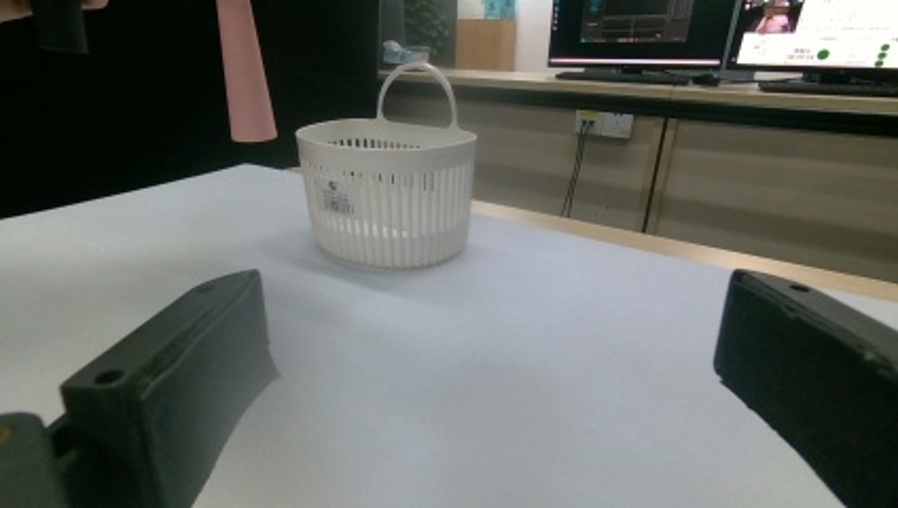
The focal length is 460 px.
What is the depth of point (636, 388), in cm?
25.2
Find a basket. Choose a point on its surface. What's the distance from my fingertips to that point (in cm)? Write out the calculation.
Where the fingertips would meet: at (484, 279), depth ≈ 11.2 cm
Basket: at (388, 170), depth ≈ 33.8 cm
Forward = object depth - fingertip depth = 33.8 - 11.2 = 22.6 cm
Right of the fingertips ≈ -5.3 cm
Down from the fingertips ≈ -6.7 cm
Total distance = √(forward² + right² + down²) = √(22.6² + (-5.3)² + (-6.7)²) = 24.2 cm
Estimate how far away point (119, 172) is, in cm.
95.9
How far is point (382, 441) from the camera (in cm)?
21.7
